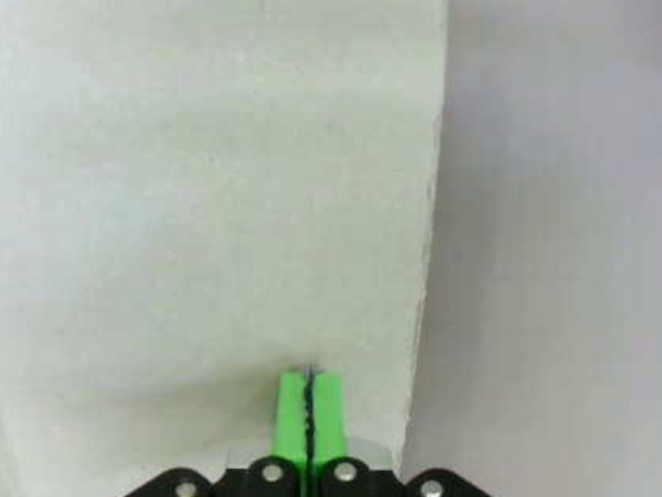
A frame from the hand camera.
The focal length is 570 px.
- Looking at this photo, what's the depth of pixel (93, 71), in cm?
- 10.1 cm.
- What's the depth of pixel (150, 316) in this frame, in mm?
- 120 mm.
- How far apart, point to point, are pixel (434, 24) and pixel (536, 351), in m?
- 0.158 m.
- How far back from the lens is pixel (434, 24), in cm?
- 11.7 cm.
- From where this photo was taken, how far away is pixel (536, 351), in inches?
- 8.9 in.
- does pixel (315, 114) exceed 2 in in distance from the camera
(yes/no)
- Yes.
